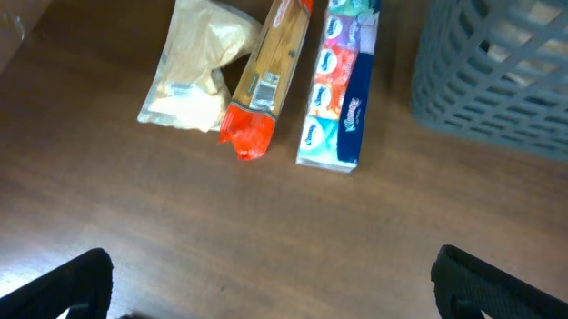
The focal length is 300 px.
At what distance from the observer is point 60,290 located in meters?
0.074

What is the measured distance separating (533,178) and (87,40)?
69.9cm

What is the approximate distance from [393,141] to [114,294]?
0.417 meters

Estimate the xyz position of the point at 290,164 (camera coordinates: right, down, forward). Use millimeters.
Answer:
(9, 6, 408)

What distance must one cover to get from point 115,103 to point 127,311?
0.957 feet

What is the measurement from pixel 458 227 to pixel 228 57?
38.7cm

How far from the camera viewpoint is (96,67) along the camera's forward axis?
465 millimetres

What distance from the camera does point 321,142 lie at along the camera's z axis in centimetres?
35.5

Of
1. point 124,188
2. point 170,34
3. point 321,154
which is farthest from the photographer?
point 170,34

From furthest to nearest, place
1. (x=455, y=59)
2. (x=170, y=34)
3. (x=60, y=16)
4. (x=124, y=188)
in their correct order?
(x=60, y=16) → (x=170, y=34) → (x=124, y=188) → (x=455, y=59)

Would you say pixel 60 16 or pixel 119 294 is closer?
pixel 119 294

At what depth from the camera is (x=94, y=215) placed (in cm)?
39.7

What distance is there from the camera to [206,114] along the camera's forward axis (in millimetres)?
400

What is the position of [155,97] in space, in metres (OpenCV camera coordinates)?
(-0.187, -0.090, 0.432)

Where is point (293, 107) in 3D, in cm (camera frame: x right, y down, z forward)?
(1.5, -7.6, 43.2)

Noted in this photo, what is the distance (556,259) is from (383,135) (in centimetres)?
25.9

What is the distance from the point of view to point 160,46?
0.472 meters

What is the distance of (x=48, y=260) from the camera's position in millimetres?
382

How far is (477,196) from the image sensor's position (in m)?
0.385

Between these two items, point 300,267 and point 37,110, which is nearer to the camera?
point 300,267

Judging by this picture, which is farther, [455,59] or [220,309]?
[220,309]

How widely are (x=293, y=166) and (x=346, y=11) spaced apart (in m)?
0.230

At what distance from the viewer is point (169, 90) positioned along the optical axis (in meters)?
0.417
